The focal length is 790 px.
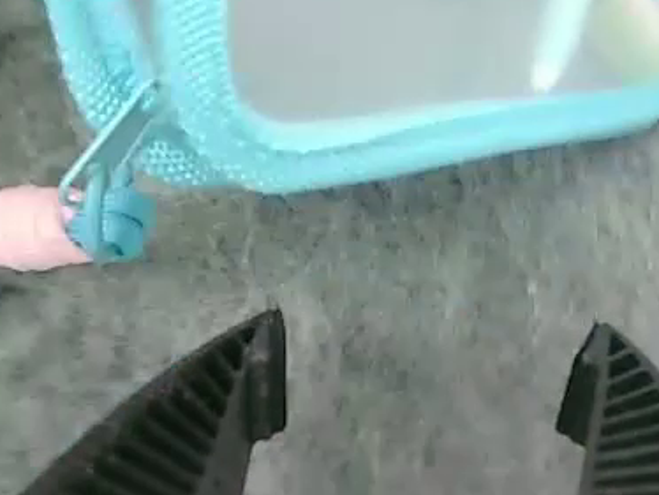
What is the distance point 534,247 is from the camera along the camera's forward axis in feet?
0.802

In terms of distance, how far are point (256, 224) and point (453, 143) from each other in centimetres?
5.9

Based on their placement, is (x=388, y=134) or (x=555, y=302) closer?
(x=388, y=134)

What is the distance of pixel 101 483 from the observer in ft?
0.305

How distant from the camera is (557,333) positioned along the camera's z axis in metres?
0.246

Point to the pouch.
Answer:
(358, 37)

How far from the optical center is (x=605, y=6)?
24.7 centimetres

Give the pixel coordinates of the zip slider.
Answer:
(115, 148)

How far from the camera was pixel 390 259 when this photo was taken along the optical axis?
229 millimetres

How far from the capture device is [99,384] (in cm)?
20.2

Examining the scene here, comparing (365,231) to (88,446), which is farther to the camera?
(365,231)

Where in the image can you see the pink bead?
(14, 229)

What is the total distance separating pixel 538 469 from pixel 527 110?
11.0 cm

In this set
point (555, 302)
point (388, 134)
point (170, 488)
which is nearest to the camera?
point (170, 488)

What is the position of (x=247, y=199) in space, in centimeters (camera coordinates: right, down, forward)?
(-2.2, -1.3, 21.5)

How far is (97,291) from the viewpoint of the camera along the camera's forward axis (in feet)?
0.663

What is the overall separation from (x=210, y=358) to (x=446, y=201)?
0.129m

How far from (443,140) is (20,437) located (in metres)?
0.124

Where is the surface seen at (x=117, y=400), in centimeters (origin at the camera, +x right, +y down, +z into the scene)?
(-5.3, 3.8, 20.3)

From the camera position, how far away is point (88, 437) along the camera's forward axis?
100mm
